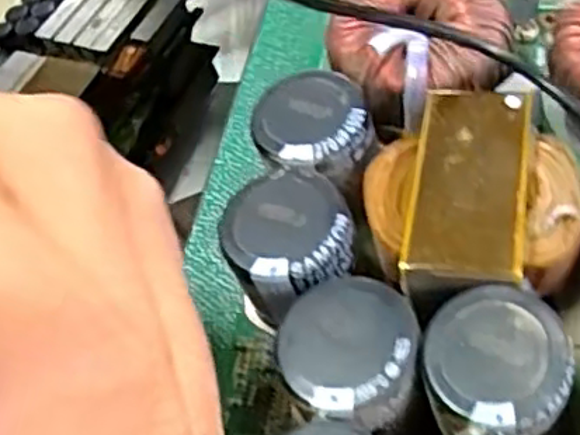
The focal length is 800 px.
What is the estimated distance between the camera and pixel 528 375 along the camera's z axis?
0.149 meters

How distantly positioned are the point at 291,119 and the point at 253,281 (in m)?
0.043

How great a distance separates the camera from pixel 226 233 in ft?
0.607

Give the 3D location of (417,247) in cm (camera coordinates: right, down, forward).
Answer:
(2.7, 0.6, 17.0)

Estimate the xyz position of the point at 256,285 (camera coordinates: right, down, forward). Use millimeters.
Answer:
(-7, 15, 182)

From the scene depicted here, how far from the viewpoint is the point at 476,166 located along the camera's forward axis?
0.585ft

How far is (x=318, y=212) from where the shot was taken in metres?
0.182

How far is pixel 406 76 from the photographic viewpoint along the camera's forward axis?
0.209 meters

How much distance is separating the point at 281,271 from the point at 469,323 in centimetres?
4.3

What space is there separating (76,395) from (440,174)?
109mm

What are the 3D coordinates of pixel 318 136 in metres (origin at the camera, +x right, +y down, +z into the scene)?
(0.007, -0.020, 0.194)

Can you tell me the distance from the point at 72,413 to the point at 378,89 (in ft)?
0.453

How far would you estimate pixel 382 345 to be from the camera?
16.1 centimetres

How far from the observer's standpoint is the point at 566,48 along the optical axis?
20.0cm

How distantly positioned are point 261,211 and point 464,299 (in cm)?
5.1

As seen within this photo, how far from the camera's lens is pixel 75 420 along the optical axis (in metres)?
0.090

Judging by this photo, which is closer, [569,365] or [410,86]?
[569,365]

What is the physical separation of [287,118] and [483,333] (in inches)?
2.96

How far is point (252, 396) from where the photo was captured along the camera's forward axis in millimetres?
197
